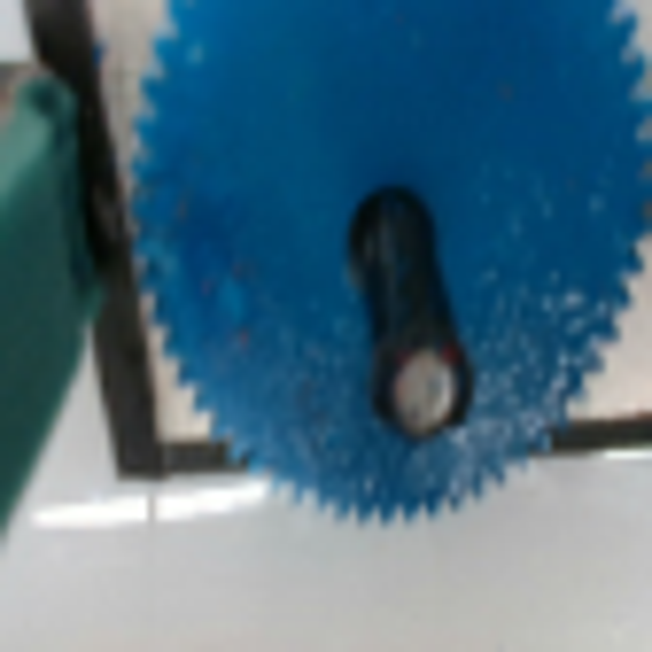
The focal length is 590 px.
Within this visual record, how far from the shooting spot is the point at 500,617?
0.405 m

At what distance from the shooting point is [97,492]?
36.9 cm

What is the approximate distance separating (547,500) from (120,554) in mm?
296

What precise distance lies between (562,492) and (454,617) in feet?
0.425

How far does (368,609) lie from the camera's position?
15.78 inches

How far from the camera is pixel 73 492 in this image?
371mm

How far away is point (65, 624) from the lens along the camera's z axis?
416 mm

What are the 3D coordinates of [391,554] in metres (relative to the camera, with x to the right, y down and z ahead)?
(0.043, 0.156, 0.385)

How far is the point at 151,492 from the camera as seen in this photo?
0.365 meters

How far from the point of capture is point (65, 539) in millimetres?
386

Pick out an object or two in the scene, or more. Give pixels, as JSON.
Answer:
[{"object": "black-framed grey plate", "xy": [135, 438]}, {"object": "blue gear", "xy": [275, 236]}]

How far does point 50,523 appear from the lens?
0.381 metres

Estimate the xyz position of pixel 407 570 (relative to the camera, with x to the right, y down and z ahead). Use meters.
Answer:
(0.054, 0.169, 0.389)

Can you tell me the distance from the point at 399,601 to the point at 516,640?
10.6 cm

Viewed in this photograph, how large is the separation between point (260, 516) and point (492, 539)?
15.8cm
